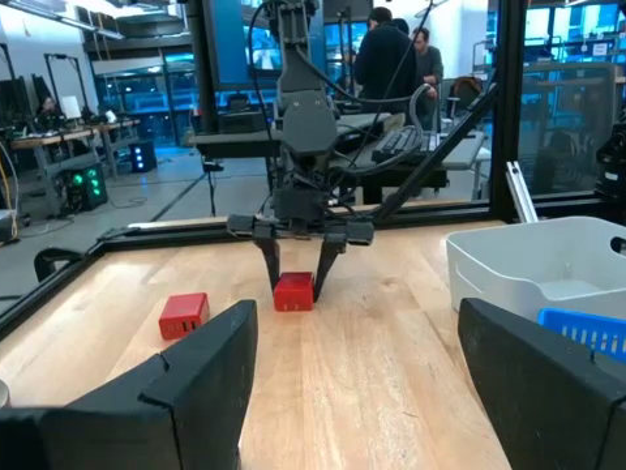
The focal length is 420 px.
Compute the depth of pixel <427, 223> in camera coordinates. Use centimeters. 77.7 cm
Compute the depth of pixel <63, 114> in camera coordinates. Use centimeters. 465.3 cm
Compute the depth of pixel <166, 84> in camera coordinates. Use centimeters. 515.1 cm
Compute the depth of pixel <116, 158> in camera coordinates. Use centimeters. 543.0 cm
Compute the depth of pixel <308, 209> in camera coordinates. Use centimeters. 50.2 cm
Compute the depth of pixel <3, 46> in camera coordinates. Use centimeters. 433.2 cm
